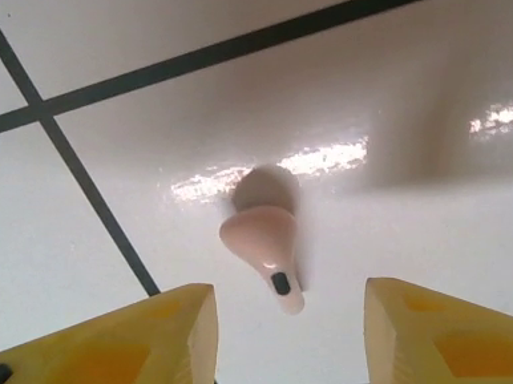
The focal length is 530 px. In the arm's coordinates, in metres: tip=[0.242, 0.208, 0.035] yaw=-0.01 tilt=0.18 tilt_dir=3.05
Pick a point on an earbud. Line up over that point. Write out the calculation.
Earbud: at (265, 246)
Spot straight below the gripper: (306, 226)
Offset right in the image ≈ -0.008 m
Offset up in the image ≈ -0.001 m
Image right, in the arm's axes = (cos(yaw), sin(yaw)) = (cos(-0.01), sin(-0.01)) = (1.000, -0.010)
Image up, in the arm's axes = (-sin(yaw), cos(yaw)) = (0.010, 1.000)
Move = offset right × image right + offset up × image up = -0.008 × (1.000, -0.010) + (-0.001) × (0.010, 1.000) = (-0.008, -0.001) m
New position = tip + move = (0.242, 0.208) + (-0.008, -0.001) = (0.234, 0.207) m
Length of the move = √((-0.008)² + (-0.001)²) = 0.008 m
Lined up to begin with (within 0.02 m)? 0.008 < 0.02, so yes
